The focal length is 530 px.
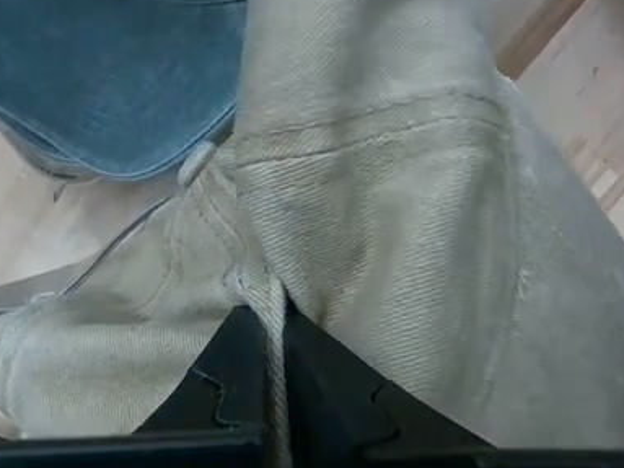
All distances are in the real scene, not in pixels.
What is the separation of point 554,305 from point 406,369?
0.043 meters

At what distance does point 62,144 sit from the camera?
21.2 cm

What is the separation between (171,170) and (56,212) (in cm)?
9.1

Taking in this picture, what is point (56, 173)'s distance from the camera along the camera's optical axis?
0.817 feet

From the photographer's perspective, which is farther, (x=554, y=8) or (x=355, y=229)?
(x=554, y=8)

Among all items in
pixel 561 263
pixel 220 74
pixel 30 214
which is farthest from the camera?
pixel 30 214

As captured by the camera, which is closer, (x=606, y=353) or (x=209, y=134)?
(x=606, y=353)

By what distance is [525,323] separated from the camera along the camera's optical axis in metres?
0.122

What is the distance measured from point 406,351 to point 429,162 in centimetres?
3.8

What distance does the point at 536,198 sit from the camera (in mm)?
121

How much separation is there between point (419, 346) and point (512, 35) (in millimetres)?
228

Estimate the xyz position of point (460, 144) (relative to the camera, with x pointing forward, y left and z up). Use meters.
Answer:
(0.111, -0.029, 0.018)

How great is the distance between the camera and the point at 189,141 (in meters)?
0.196

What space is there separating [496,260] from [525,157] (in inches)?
0.90

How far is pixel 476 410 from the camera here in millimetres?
116

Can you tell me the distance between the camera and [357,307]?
107mm

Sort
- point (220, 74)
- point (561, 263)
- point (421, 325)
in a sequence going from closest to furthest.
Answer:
1. point (421, 325)
2. point (561, 263)
3. point (220, 74)

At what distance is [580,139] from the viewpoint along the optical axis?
1.017 feet

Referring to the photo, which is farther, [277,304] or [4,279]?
[4,279]

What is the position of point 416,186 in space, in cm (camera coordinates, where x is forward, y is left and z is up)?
(11.0, -2.0, 0.9)

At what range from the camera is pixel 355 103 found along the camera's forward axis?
108 mm

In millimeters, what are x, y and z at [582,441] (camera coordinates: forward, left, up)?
(125, -60, -46)

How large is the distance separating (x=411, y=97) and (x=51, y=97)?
0.159 metres
